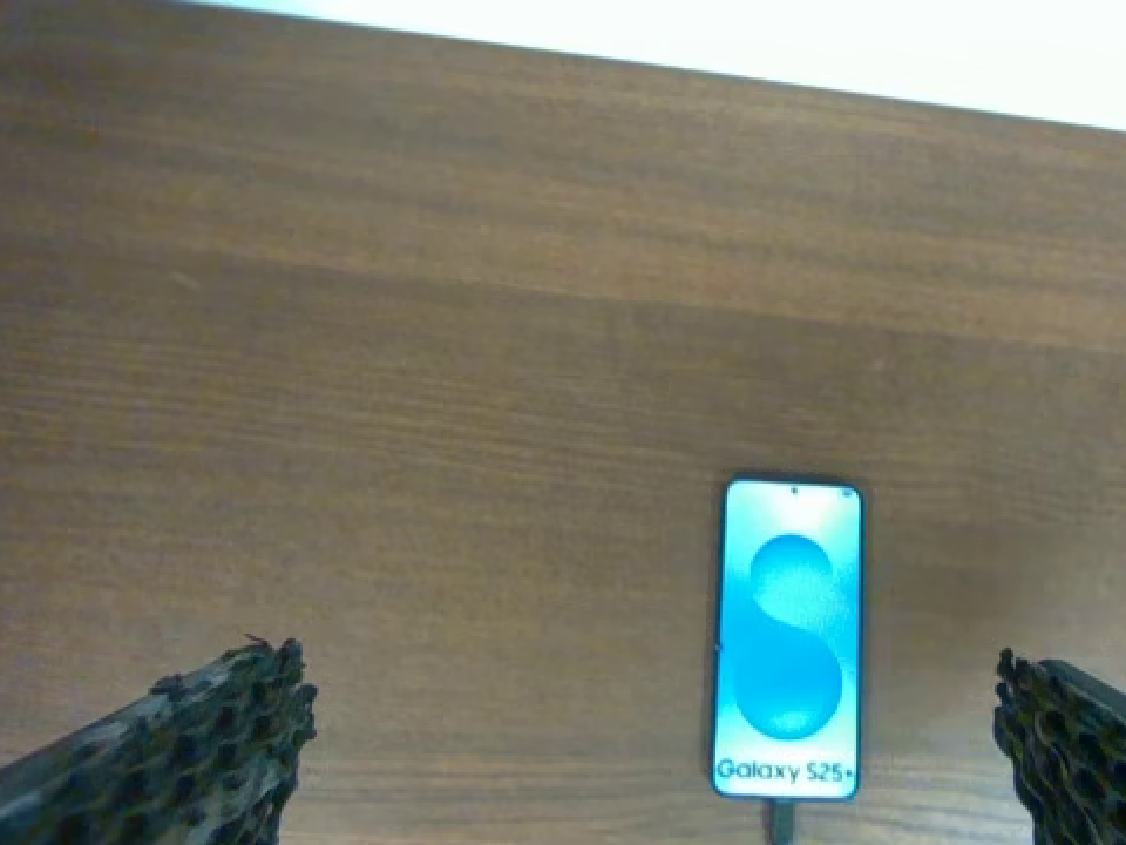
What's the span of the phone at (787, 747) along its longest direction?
158 mm
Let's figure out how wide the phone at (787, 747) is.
73 mm
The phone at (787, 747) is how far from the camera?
380 mm
